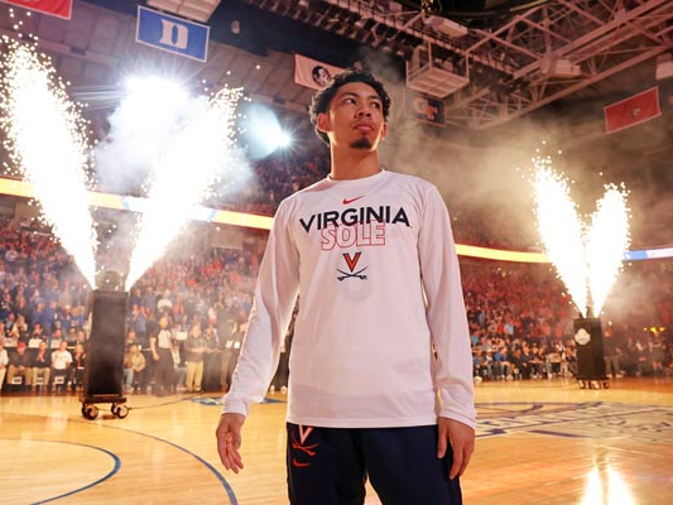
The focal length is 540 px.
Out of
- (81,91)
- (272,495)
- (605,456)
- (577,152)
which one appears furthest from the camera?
(577,152)

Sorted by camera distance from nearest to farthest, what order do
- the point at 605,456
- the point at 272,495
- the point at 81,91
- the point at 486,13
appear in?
1. the point at 272,495
2. the point at 605,456
3. the point at 486,13
4. the point at 81,91

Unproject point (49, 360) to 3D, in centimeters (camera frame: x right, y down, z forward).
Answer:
(-574, 217, 1082)

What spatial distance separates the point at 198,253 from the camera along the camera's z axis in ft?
57.6

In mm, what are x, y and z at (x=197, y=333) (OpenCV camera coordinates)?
(-2958, 1737, 11461)

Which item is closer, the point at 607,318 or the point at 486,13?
the point at 486,13

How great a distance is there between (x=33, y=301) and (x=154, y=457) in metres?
8.81

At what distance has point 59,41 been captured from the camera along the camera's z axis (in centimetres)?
1547

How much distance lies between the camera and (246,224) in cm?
1789

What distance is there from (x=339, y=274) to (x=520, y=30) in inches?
631

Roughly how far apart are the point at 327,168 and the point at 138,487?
61.6ft

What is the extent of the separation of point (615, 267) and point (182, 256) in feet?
55.7

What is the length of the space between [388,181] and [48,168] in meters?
12.6

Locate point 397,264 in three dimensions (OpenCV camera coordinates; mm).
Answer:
(178, 35, 1570)

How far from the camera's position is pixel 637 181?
2296 cm

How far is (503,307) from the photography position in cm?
2033

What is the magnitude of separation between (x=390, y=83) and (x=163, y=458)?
12.1m

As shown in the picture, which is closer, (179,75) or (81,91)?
(179,75)

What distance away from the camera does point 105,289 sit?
741 centimetres

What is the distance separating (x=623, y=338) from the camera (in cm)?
1804

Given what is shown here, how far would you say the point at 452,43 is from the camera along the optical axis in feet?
47.5

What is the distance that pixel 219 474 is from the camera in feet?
13.7

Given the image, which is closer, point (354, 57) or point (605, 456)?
point (605, 456)
